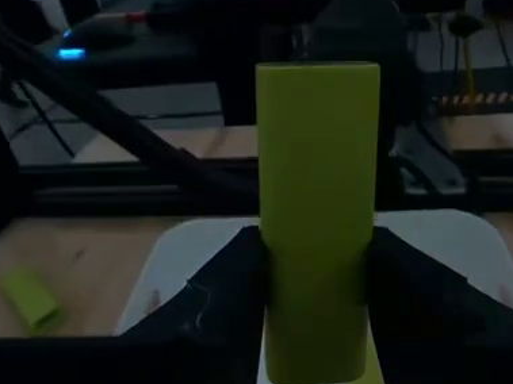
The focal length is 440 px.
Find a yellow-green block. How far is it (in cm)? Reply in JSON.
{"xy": [318, 99], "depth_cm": 8.9}
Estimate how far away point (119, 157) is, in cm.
52.4
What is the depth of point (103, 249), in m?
0.395
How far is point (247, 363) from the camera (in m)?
0.075
